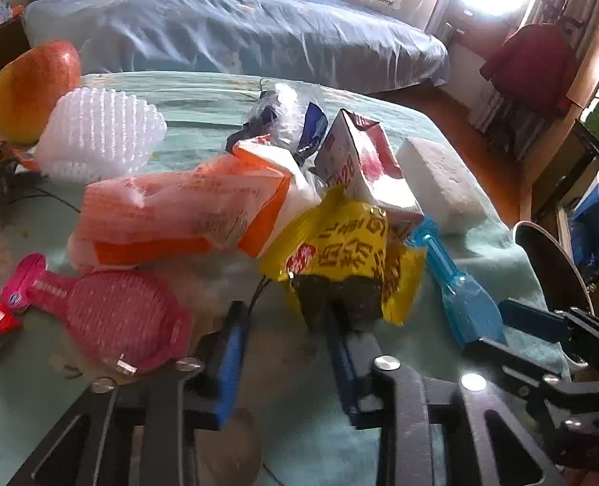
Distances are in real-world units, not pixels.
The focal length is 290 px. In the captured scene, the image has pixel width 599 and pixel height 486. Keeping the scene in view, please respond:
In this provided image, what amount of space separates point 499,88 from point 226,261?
2322 mm

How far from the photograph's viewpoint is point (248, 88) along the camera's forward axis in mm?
272

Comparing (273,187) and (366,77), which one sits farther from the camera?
(366,77)

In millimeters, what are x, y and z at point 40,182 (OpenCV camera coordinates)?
(-186, -43, 145)

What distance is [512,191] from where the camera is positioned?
4.660 ft

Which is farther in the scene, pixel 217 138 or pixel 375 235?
pixel 217 138

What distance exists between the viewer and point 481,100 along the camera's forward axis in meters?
1.79

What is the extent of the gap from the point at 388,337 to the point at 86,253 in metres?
0.16

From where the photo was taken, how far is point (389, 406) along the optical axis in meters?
0.07

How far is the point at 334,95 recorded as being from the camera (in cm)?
30.8

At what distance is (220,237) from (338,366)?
0.07 meters

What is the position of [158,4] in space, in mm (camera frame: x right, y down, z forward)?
(-225, -390, 315)

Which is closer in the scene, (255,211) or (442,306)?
(255,211)

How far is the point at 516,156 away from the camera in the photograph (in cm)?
178.6

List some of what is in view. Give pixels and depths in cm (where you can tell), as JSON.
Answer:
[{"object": "pink brush", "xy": [110, 317], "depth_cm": 10.8}, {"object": "white foam net", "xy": [102, 137]}, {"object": "yellow snack wrapper", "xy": [349, 260], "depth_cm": 10.7}, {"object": "pale green flowered cloth", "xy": [314, 441], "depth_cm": 10.5}, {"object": "apple", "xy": [35, 89]}]

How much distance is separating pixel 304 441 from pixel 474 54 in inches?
105.53

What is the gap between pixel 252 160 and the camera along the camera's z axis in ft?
0.43

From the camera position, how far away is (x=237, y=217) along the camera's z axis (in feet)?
0.40
